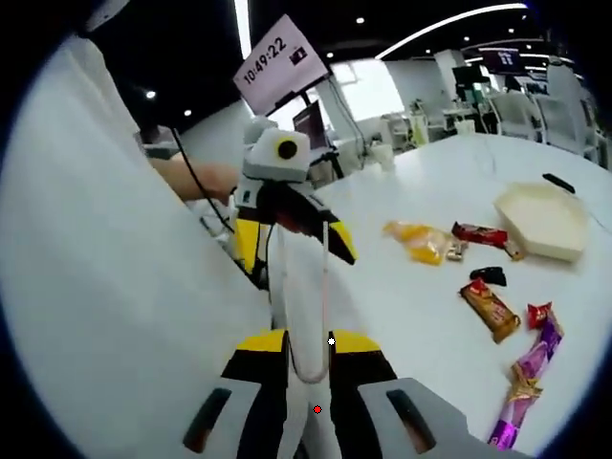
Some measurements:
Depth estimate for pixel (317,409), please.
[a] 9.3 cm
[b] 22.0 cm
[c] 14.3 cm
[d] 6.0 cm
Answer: [c]
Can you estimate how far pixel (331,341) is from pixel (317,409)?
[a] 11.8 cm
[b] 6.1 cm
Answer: [a]
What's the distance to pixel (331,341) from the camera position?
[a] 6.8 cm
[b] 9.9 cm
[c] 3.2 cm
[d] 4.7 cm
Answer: [b]
